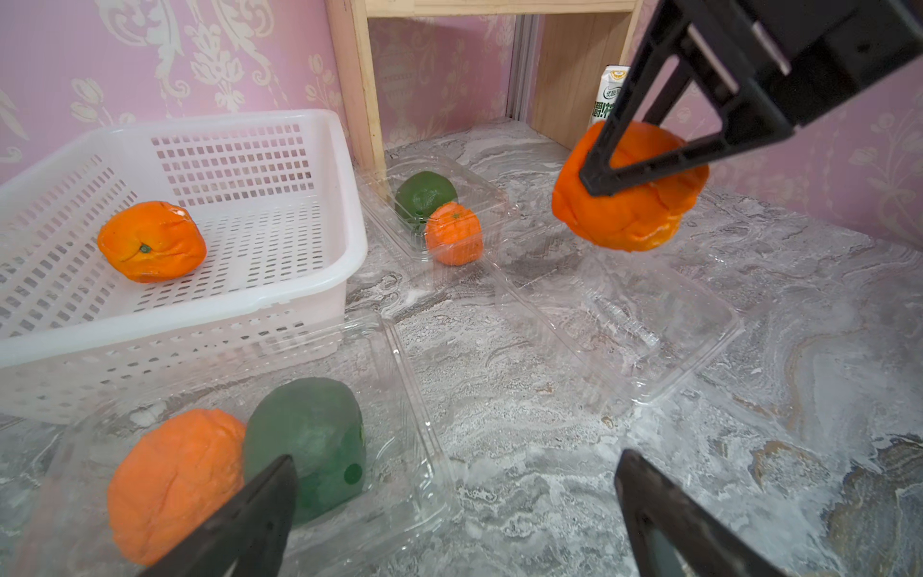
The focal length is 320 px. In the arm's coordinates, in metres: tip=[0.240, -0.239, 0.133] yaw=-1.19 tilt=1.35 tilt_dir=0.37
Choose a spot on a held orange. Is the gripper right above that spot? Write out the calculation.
Held orange: pixel (630, 215)
Spot straight below the gripper: (451, 572)
Offset right in the picture ~ 0.090 m
Offset up in the picture ~ 0.110 m
Picture right, in the arm's axes = (cos(yaw), sin(yaw)) = (cos(-1.19), sin(-1.19)) = (0.372, -0.928)
Picture up, in the arm's axes = (-sin(yaw), cos(yaw)) = (0.928, 0.372)
Move = offset right * picture right + offset up * picture up = 0.090 * (0.372, -0.928) + 0.110 * (0.928, 0.372) = (0.136, -0.043) m
New position = tip + move = (0.240, -0.239) + (0.136, -0.043) = (0.376, -0.282) m
Distance to move = sqrt(0.136**2 + (-0.043)**2) = 0.143 m
Lined up (within 0.02 m)? 0.143 >= 0.02, so no
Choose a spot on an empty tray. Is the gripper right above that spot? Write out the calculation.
Empty tray: pixel (650, 320)
Spot straight below the gripper: (451, 572)
Offset right in the picture ~ 0.187 m
Offset up in the picture ~ 0.175 m
Picture right, in the arm's axes = (cos(yaw), sin(yaw)) = (cos(-1.19), sin(-1.19)) = (0.372, -0.928)
Picture up, in the arm's axes = (-sin(yaw), cos(yaw)) = (0.928, 0.372)
Move = offset right * picture right + offset up * picture up = 0.187 * (0.372, -0.928) + 0.175 * (0.928, 0.372) = (0.232, -0.108) m
New position = tip + move = (0.240, -0.239) + (0.232, -0.108) = (0.472, -0.347) m
Distance to move = sqrt(0.232**2 + (-0.108)**2) = 0.256 m
Lined up (within 0.02 m)? 0.256 >= 0.02, so no
